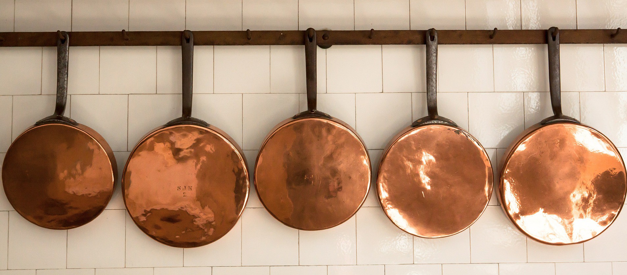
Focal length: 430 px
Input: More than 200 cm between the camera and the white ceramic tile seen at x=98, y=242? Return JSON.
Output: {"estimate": false}
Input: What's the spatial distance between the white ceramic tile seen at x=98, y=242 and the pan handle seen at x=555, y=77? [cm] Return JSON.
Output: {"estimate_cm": 119.9}
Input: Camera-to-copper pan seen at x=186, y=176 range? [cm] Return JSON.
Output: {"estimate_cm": 103.4}
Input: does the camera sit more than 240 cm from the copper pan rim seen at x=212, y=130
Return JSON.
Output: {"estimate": false}
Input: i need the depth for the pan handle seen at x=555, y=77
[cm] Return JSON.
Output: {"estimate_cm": 106.2}
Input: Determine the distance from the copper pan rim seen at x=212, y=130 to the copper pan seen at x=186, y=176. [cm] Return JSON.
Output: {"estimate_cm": 12.4}
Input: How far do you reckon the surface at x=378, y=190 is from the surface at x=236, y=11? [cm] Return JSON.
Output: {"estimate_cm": 57.1}
